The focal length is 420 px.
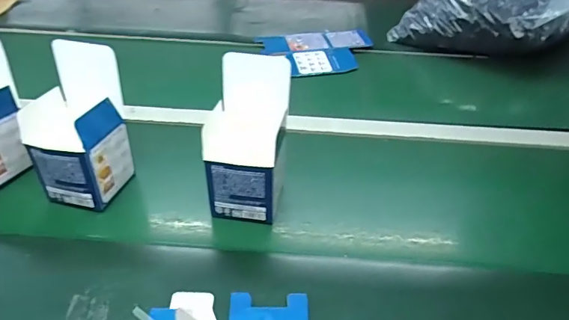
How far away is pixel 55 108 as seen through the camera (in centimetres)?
52.0

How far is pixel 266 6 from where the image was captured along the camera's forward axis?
3.430ft

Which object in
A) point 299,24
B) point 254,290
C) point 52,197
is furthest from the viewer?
point 299,24

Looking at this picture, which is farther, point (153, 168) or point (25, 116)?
point (153, 168)

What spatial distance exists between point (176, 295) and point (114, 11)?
809mm

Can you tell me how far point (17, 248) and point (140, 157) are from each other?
335 millimetres

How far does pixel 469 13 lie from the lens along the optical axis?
0.796 metres

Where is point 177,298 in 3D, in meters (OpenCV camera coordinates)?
(-0.111, 0.143, 0.437)

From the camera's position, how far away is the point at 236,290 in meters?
0.460

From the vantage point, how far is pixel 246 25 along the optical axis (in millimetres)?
987

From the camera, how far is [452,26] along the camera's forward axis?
813 mm

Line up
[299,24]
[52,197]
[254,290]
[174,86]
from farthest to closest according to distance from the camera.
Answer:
1. [299,24]
2. [174,86]
3. [52,197]
4. [254,290]

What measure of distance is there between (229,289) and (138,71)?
442 mm

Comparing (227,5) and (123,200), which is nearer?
(123,200)

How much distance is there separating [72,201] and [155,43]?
1.063 ft

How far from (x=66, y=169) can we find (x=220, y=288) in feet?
0.761

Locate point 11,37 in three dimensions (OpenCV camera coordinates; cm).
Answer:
(-31.7, -14.2, 49.2)

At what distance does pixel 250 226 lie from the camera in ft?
1.754

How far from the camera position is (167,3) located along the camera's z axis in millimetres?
1037

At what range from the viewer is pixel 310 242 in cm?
52.4

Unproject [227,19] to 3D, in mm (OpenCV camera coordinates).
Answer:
(-133, -331, 1000)

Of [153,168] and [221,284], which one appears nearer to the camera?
[221,284]

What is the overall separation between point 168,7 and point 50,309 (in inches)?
30.80
